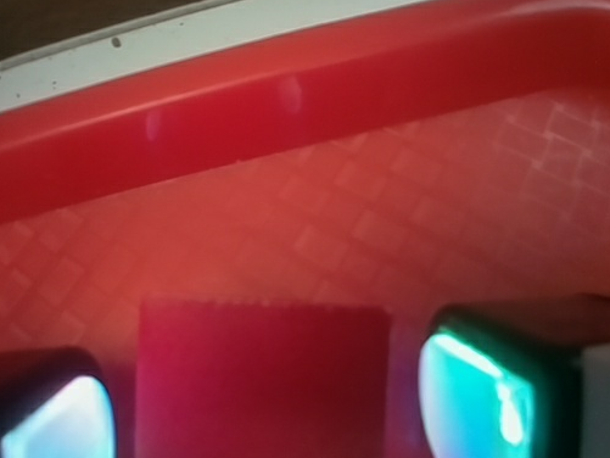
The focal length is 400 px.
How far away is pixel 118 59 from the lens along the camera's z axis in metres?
0.12

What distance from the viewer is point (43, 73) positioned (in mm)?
116

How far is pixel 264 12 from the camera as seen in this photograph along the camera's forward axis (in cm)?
11.9

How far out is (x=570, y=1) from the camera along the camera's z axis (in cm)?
8.4

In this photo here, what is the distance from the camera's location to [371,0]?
0.12 meters
